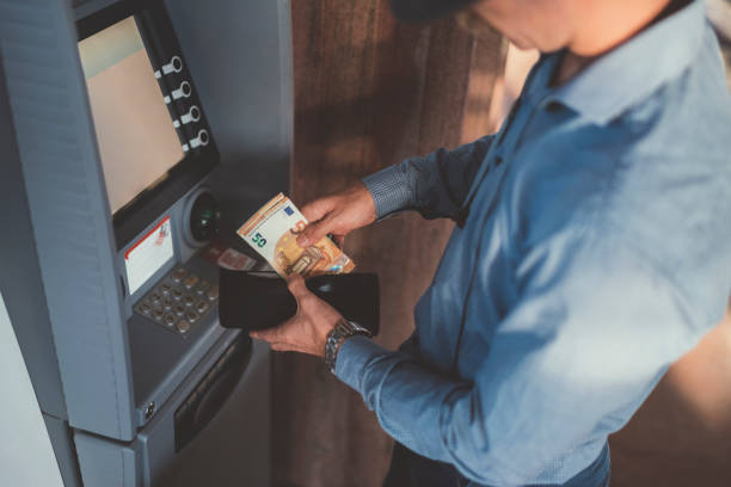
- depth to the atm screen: 123 cm
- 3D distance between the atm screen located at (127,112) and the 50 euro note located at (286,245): 26 cm
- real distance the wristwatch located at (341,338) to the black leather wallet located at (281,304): 13 cm
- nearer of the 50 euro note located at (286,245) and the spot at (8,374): the spot at (8,374)
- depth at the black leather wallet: 126 cm
